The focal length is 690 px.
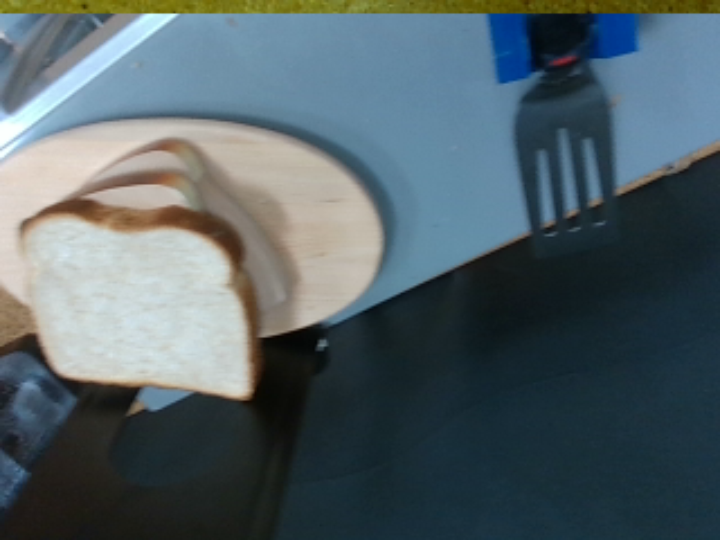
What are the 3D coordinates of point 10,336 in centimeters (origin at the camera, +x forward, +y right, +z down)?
(74.3, -38.6, 7.4)

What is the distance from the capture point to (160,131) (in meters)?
0.31

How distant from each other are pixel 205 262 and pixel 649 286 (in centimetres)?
33.5

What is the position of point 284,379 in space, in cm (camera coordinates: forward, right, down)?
(35.1, -4.4, 5.7)

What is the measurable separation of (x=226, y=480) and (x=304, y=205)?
0.420ft

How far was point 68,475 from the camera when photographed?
0.30 m

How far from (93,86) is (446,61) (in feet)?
0.53

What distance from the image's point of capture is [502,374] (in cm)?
50.0

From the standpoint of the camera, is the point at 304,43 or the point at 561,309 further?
the point at 561,309

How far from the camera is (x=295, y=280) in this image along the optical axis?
35.0 cm

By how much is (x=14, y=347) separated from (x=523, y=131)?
0.63 metres

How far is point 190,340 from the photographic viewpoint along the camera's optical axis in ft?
1.05

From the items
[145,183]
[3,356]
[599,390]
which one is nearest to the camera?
[145,183]

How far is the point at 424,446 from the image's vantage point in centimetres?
49.3

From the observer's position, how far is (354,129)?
32.1cm

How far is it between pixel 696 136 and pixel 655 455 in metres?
0.18

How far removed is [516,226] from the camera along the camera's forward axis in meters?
0.34

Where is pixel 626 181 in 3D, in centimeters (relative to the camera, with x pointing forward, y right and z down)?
(32.7, 12.1, -4.1)

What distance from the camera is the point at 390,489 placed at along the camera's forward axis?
1.575ft

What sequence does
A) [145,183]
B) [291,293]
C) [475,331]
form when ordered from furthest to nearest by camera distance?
[475,331] → [291,293] → [145,183]

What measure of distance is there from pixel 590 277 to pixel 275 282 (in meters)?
0.29

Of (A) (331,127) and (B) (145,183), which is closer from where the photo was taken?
(B) (145,183)
